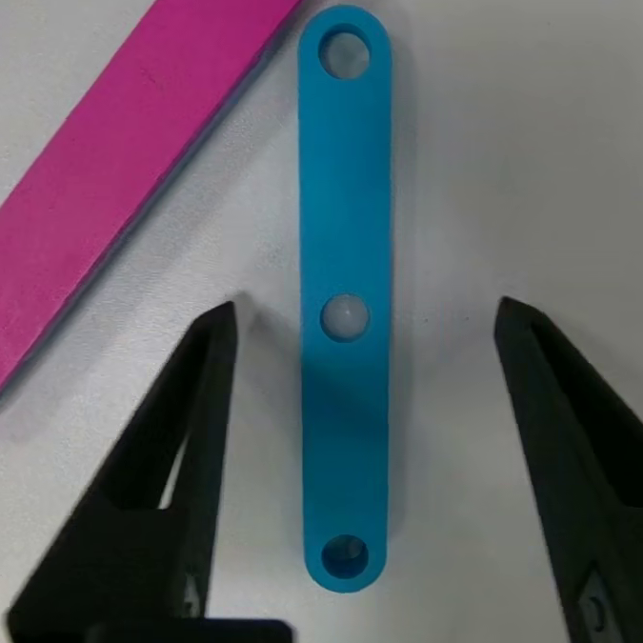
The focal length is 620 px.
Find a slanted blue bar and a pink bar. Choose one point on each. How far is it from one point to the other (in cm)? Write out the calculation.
Slanted blue bar: pixel (344, 283), depth ≈ 12.4 cm
Pink bar: pixel (85, 216), depth ≈ 11.6 cm
Offset in the image plane ≈ 5.0 cm
Depth offset = 12.4 - 11.6 = 0.8 cm
Total distance = √(offset in the image plane² + depth offset²) = √(5.0² + 0.8²) = 5.1 cm
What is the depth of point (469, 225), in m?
0.13
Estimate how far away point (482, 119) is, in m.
0.13
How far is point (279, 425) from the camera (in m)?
0.14
